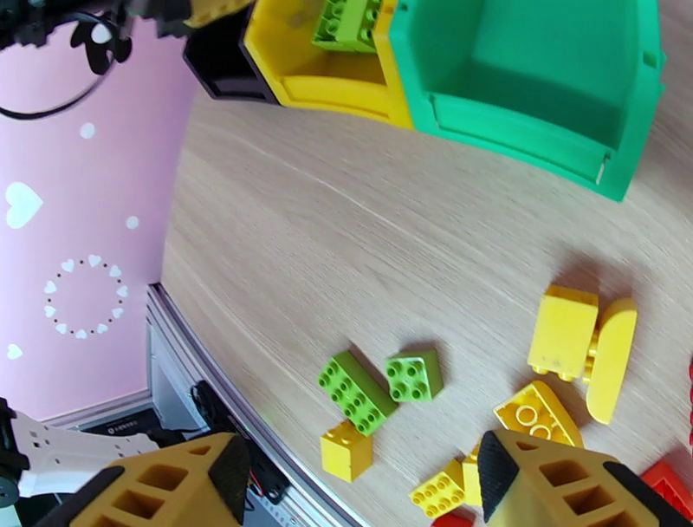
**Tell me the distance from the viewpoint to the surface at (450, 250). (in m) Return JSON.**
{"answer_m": 0.226}

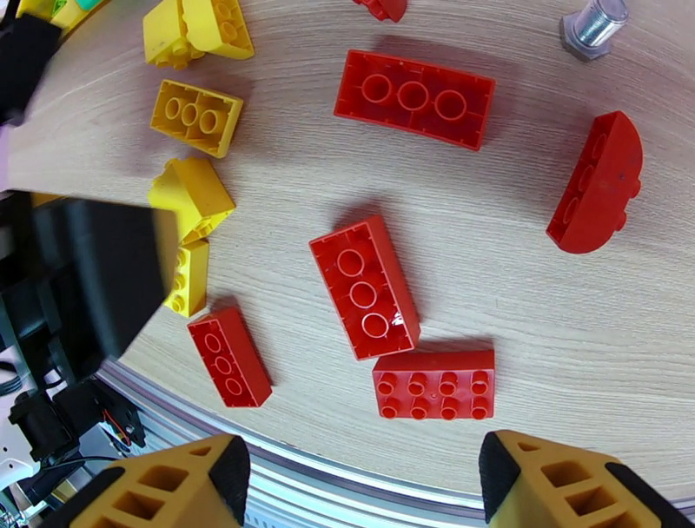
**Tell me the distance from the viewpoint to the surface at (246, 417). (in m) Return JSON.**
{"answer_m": 0.258}

